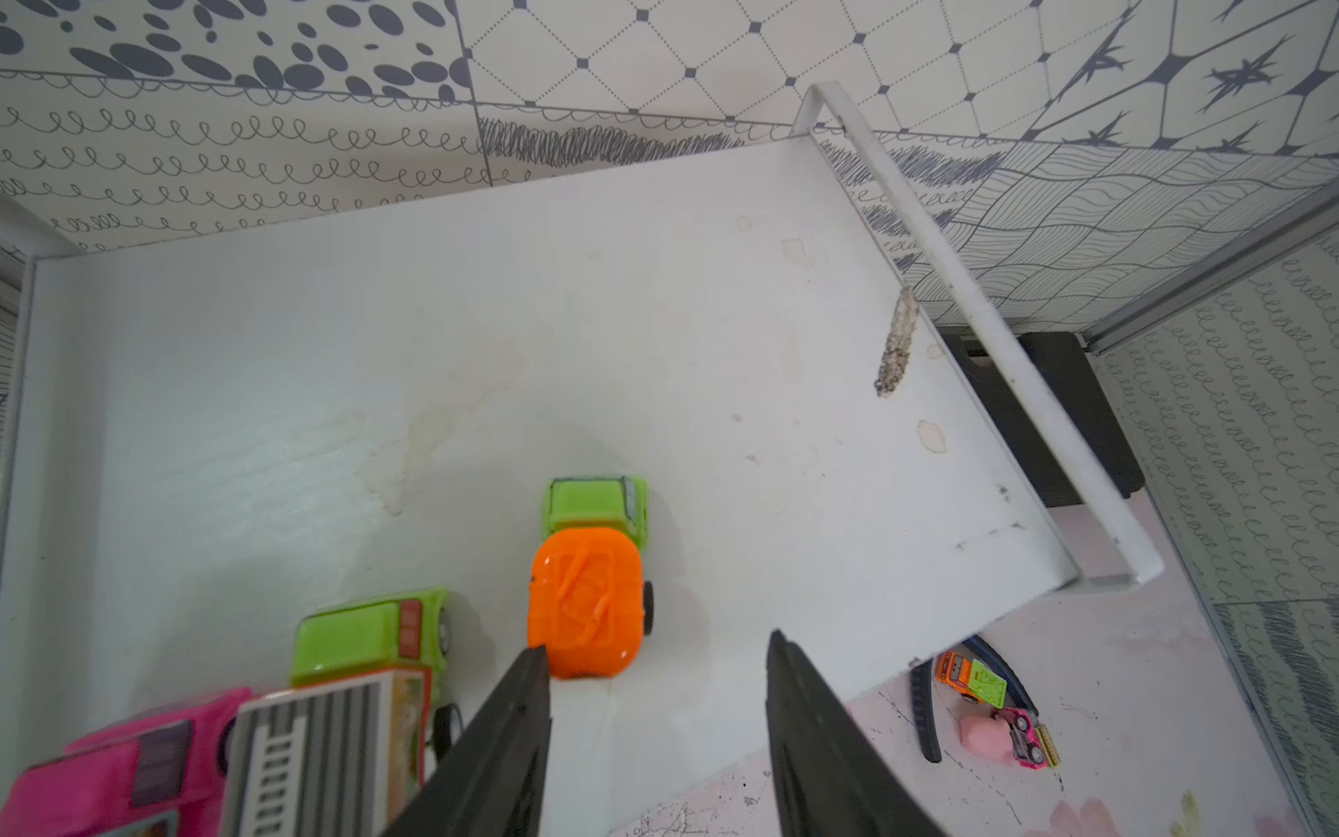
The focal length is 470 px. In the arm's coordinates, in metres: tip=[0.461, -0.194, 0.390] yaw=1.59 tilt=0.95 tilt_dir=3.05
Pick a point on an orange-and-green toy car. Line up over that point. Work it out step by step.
Orange-and-green toy car: at (591, 579)
Where the gripper would land: (640, 670)
Error right in the image ≈ -0.015 m
Error up in the image ≈ 0.016 m
Image right, in the arm's axes = (cos(yaw), sin(yaw)) = (cos(1.59), sin(1.59)) = (-0.019, 1.000)
Image up, in the arm's axes = (-sin(yaw), cos(yaw)) = (-1.000, -0.019)
Move = error right * image right + error up * image up = -0.015 * (-0.019, 1.000) + 0.016 * (-1.000, -0.019) = (-0.016, -0.015) m
Target = tip + move = (0.461, -0.194) + (-0.016, -0.015) = (0.445, -0.209) m
Distance to move = sqrt((-0.016)^2 + (-0.015)^2) = 0.022 m
Lined up before moving (within 0.02 m)? 0.022 >= 0.02, so no
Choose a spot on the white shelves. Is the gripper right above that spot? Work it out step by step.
White shelves: at (651, 326)
Where the gripper would land: (640, 670)
Error right in the image ≈ 0.002 m
Error up in the image ≈ 0.102 m
Image right, in the arm's axes = (cos(yaw), sin(yaw)) = (cos(1.59), sin(1.59)) = (-0.019, 1.000)
Image up, in the arm's axes = (-sin(yaw), cos(yaw)) = (-1.000, -0.019)
Move = error right * image right + error up * image up = 0.002 * (-0.019, 1.000) + 0.102 * (-1.000, -0.019) = (-0.102, 0.000) m
Target = tip + move = (0.461, -0.194) + (-0.102, 0.000) = (0.359, -0.194) m
Distance to move = sqrt((-0.102)^2 + 0.000^2) = 0.102 m
Lined up (within 0.02 m)? 0.102 >= 0.02, so no
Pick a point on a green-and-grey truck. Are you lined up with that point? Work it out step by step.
Green-and-grey truck: at (370, 637)
Where the gripper would land: (640, 670)
Error right in the image ≈ -0.060 m
Error up in the image ≈ 0.006 m
Image right, in the arm's axes = (cos(yaw), sin(yaw)) = (cos(1.59), sin(1.59)) = (-0.019, 1.000)
Image up, in the arm's axes = (-sin(yaw), cos(yaw)) = (-1.000, -0.019)
Move = error right * image right + error up * image up = -0.060 * (-0.019, 1.000) + 0.006 * (-1.000, -0.019) = (-0.005, -0.060) m
Target = tip + move = (0.461, -0.194) + (-0.005, -0.060) = (0.456, -0.254) m
Distance to move = sqrt((-0.005)^2 + (-0.060)^2) = 0.060 m
Lined up (within 0.02 m)? 0.060 >= 0.02, so no
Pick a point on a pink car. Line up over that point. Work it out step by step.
Pink car: at (123, 761)
Where the gripper would land: (640, 670)
Error right in the image ≈ -0.098 m
Error up in the image ≈ -0.013 m
Image right, in the arm's axes = (cos(yaw), sin(yaw)) = (cos(1.59), sin(1.59)) = (-0.019, 1.000)
Image up, in the arm's axes = (-sin(yaw), cos(yaw)) = (-1.000, -0.019)
Move = error right * image right + error up * image up = -0.098 * (-0.019, 1.000) + (-0.013) * (-1.000, -0.019) = (0.015, -0.098) m
Target = tip + move = (0.461, -0.194) + (0.015, -0.098) = (0.476, -0.292) m
Distance to move = sqrt(0.015^2 + (-0.098)^2) = 0.099 m
Lined up before moving (within 0.02 m)? 0.099 >= 0.02, so no
